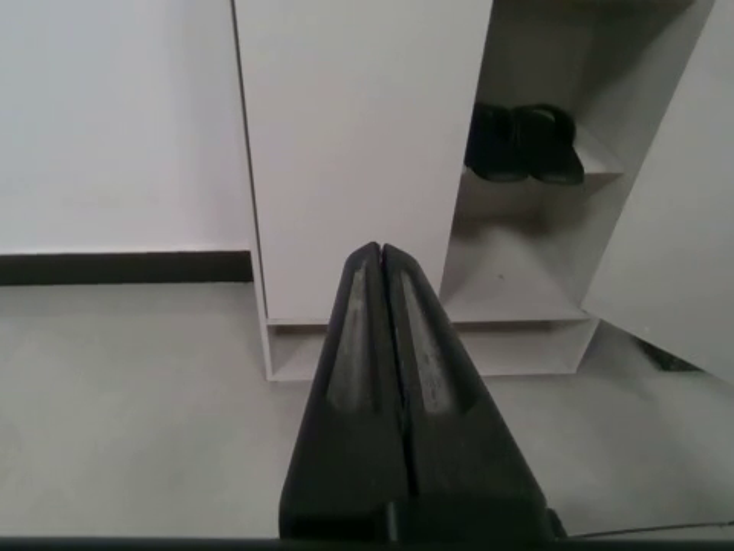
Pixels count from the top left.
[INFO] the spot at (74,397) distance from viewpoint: 728 mm
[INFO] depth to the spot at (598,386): 815 mm
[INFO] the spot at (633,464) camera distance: 723 mm
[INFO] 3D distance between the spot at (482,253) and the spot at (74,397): 683 mm
